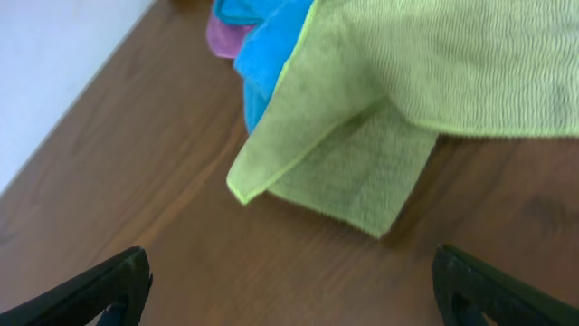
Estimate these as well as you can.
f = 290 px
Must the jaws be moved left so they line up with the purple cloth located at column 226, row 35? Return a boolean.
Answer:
True
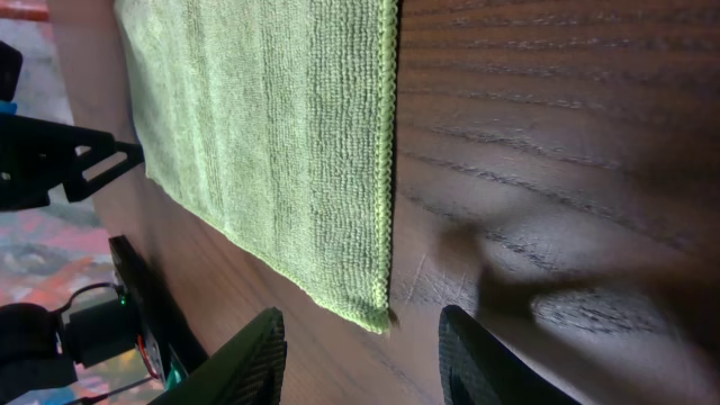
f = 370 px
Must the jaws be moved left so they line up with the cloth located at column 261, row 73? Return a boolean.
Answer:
True
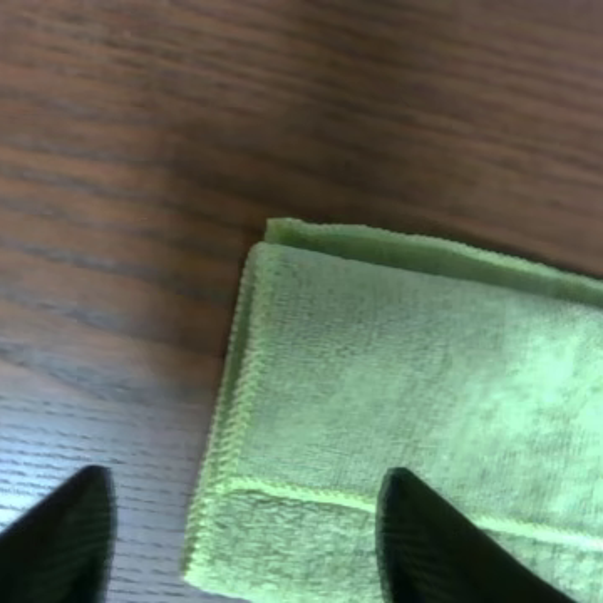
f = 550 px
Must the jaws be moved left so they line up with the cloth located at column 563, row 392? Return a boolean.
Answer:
False
